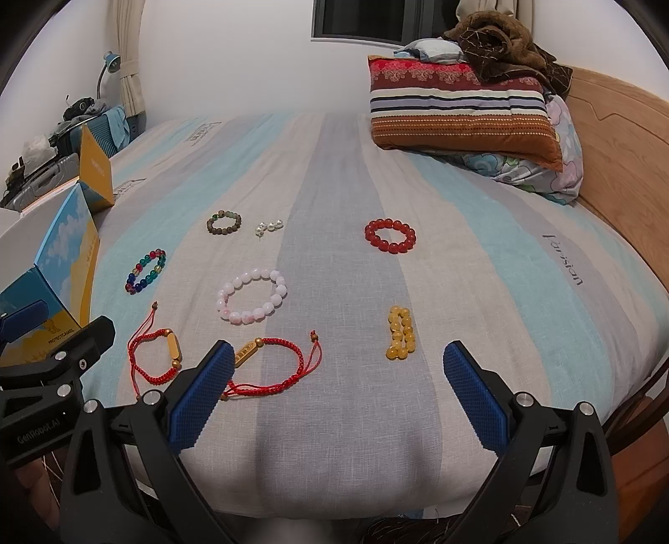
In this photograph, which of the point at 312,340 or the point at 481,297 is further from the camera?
the point at 481,297

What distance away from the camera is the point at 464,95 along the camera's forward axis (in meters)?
0.619

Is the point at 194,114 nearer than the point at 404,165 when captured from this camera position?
No

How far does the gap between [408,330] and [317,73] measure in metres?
1.242

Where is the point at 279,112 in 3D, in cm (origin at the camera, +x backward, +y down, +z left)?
(-106.5, -78.8, 30.4)

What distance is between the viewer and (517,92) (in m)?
0.517

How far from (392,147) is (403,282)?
68.4 centimetres

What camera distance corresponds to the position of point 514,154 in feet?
2.002

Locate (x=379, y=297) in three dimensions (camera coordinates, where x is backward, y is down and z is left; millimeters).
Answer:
(-271, 27, -40)

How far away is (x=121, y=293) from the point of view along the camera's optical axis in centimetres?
23.7

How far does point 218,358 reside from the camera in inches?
3.57

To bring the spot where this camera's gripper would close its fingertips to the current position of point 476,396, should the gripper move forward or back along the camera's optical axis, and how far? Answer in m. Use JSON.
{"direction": "back", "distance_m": 0.053}

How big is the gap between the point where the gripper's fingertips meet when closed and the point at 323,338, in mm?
105

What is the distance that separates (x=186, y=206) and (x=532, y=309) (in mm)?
574

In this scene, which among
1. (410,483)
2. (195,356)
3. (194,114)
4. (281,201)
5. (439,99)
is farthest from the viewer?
(194,114)

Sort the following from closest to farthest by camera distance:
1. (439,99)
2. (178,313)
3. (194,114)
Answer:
(178,313), (439,99), (194,114)

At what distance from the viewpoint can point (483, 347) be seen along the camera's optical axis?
0.749 feet

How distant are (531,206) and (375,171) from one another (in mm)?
438

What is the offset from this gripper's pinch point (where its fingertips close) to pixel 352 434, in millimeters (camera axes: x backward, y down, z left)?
(-37, 85, -7)

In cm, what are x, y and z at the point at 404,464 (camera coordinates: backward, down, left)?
(-14.8, 14.3, -4.6)

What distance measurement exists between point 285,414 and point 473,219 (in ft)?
1.421

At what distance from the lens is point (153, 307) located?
22.7 cm

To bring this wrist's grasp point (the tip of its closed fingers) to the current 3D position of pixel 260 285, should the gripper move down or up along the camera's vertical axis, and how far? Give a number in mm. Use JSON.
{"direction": "up", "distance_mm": 22}

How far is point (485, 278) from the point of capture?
30.4cm

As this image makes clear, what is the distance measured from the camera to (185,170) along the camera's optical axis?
575 mm

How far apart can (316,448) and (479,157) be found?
0.872 meters

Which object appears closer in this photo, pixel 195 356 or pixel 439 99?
pixel 195 356
